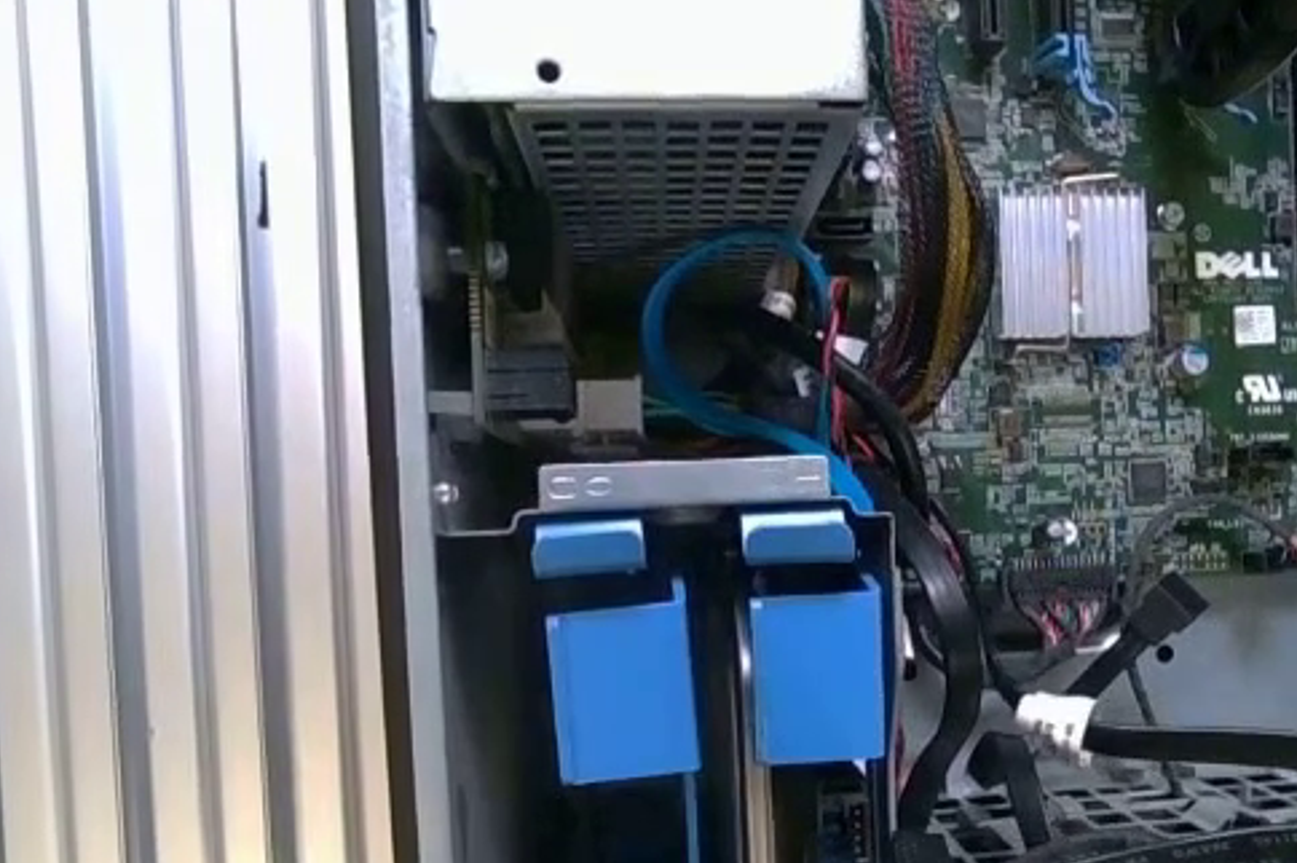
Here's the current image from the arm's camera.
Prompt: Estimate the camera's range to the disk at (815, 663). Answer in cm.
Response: 16.2

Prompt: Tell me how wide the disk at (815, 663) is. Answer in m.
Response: 0.019

